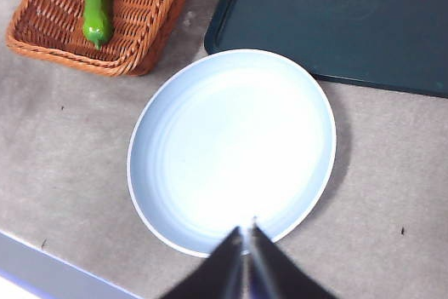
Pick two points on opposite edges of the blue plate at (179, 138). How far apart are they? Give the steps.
Physical size ≈ 16.2 cm
Edges: (209, 57), (247, 222)
Size in pixels = √((247 − 209)² + (222 − 57)²) = 169 px
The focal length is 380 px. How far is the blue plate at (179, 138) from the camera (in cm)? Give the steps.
Distance = focal length × physical size ÷ size in pixels = 380 × 16.2 ÷ 169 = 36.4 cm
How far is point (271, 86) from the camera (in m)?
0.37
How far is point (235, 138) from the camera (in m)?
0.37
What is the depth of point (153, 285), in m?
0.35
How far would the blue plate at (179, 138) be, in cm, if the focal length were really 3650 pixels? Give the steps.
Distance = focal length × physical size ÷ size in pixels = 3650 × 16.2 ÷ 169 = 349.9 cm
